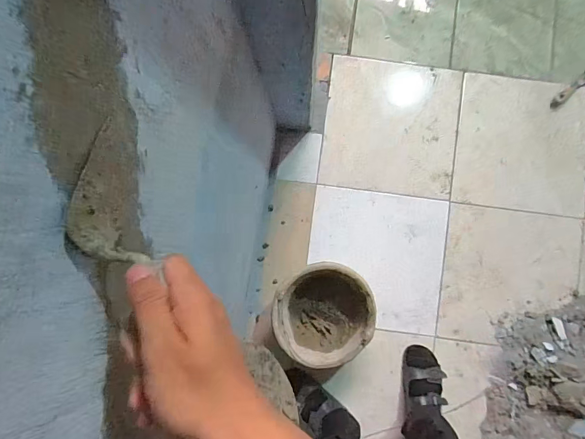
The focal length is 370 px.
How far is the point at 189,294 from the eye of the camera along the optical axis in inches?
10.08

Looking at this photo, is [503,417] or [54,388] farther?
[503,417]

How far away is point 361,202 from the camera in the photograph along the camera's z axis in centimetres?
111.5

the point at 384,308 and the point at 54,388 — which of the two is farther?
the point at 384,308

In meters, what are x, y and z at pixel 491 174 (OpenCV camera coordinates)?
(0.604, -0.136, 1.094)

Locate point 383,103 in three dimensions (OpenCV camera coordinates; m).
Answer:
(0.283, -0.358, 1.127)

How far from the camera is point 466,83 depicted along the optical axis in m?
1.121

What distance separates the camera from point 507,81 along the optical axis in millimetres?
1114

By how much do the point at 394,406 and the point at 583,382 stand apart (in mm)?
528

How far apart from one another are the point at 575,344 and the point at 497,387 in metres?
0.254

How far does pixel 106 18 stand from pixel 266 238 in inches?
34.43

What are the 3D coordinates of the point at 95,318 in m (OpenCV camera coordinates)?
(-0.165, 0.083, 0.317)

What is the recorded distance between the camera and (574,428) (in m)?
1.003

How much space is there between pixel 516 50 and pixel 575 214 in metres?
0.542

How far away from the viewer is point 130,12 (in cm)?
29.1

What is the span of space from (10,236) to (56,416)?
6.23 inches

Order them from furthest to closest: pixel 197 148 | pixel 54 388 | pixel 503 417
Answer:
pixel 503 417 → pixel 197 148 → pixel 54 388

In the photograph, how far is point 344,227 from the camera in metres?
1.130

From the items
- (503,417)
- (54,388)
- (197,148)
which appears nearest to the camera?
(54,388)

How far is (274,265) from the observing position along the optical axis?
111.5 centimetres

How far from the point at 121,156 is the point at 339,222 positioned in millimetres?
870

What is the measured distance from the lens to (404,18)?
45.24 inches
